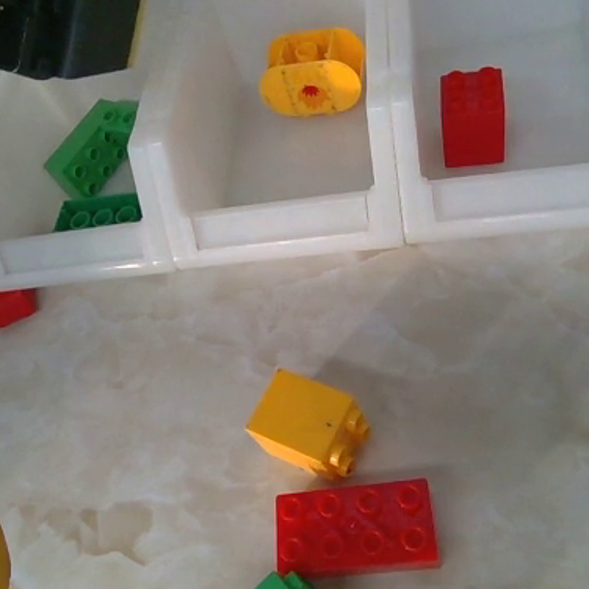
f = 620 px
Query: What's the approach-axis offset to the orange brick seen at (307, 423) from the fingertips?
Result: 14.4 centimeters
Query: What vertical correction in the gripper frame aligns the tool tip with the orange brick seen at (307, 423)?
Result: 8.2 centimeters down
